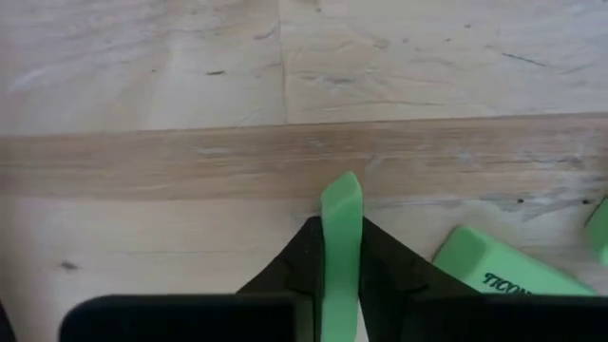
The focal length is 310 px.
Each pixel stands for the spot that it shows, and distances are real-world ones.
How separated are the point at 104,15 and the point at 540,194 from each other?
0.165 m

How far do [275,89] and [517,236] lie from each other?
0.357 ft

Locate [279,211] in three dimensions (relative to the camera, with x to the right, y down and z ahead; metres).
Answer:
(-0.010, 0.015, 0.121)

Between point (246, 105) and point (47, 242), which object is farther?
point (47, 242)

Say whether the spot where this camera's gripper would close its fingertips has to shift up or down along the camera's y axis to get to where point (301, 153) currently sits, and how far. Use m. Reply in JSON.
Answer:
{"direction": "up", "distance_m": 0.027}

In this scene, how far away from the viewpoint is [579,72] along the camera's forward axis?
0.326ft

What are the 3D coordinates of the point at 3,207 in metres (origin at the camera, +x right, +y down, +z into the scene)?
(-0.124, 0.014, 0.125)

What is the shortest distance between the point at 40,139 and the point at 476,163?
6.38 inches

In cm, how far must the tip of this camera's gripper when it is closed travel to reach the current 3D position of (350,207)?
2.0

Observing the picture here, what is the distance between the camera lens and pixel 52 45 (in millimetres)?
103

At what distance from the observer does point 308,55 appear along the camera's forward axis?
0.101 metres

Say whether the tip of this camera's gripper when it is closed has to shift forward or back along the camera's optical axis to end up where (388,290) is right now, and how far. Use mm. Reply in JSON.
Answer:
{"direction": "back", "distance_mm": 42}

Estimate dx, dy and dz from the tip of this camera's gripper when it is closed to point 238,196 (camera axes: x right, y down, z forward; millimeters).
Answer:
(-36, -11, 10)

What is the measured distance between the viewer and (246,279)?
0.132 metres

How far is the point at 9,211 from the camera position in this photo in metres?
0.126

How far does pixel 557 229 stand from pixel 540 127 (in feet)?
0.140

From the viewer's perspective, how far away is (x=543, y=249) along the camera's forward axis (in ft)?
0.398

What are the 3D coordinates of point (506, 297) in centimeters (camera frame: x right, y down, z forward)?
(2.4, 1.5, 3.6)

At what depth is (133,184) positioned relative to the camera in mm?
119

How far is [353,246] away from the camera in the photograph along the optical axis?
9.2cm

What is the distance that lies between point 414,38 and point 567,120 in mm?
61

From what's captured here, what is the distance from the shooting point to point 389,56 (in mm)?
100

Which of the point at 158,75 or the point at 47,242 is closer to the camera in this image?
the point at 158,75

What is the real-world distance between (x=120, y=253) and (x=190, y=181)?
0.158 feet
